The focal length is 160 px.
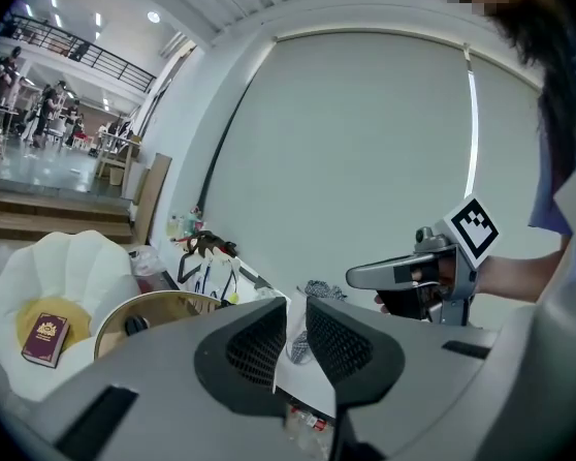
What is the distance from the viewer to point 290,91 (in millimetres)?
868

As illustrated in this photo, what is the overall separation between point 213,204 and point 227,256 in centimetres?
58.4

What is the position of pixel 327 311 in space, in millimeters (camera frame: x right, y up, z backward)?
(24, -51, -90)

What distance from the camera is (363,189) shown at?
667 mm

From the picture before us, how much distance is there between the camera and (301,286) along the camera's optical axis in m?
0.82

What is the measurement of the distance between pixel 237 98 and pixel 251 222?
1143 mm

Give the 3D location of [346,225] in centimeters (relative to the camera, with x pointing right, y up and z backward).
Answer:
(27.6, 2.0, -70.9)

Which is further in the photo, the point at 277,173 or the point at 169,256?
the point at 169,256

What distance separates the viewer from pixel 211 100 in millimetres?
946

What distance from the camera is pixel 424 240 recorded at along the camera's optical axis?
0.17 metres

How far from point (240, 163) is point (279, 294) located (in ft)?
3.04

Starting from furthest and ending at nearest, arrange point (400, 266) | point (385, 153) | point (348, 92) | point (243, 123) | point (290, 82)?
point (243, 123) > point (290, 82) > point (348, 92) > point (385, 153) > point (400, 266)

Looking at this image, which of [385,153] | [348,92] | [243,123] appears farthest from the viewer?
[243,123]

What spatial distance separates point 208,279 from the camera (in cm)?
85.5

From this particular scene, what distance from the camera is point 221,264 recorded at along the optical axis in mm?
825

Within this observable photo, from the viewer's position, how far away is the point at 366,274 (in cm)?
17.3

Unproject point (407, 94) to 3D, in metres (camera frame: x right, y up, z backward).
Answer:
(0.633, 0.722, -0.524)

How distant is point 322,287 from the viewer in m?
0.67

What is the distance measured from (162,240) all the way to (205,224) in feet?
1.53

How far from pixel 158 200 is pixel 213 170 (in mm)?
635

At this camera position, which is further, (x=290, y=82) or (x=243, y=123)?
(x=243, y=123)

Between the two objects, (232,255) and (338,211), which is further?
(232,255)

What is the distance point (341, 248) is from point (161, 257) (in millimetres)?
1457
